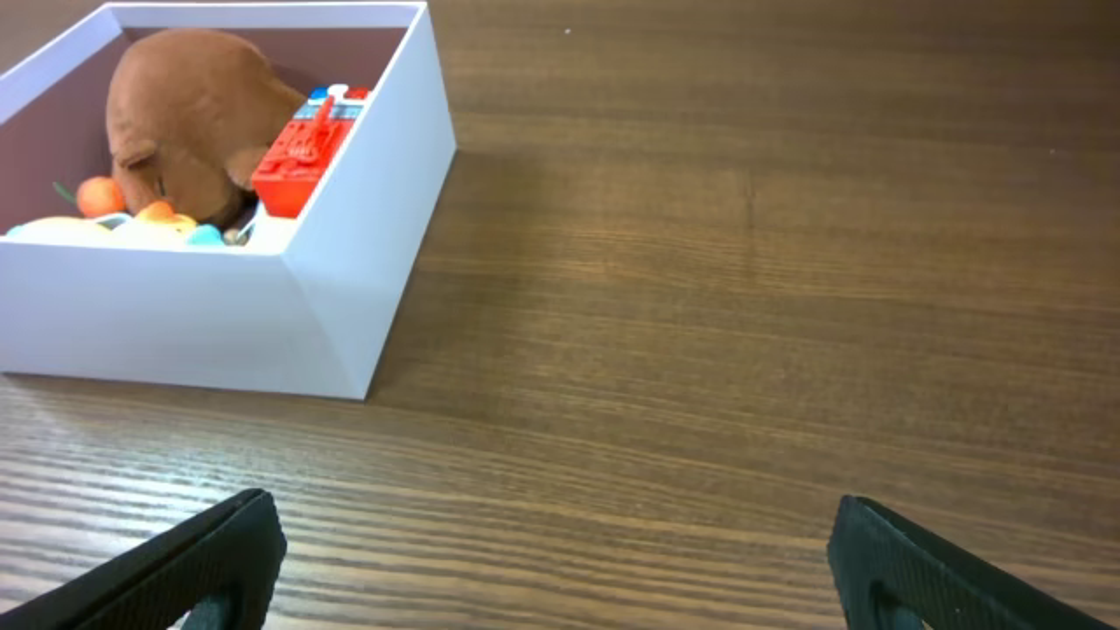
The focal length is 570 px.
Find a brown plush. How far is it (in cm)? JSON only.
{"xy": [200, 111], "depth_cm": 27.1}
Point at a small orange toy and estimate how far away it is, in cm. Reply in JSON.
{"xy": [98, 198], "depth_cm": 27.6}
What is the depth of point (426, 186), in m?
0.315
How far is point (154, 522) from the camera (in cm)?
22.0
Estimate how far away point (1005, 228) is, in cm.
30.5
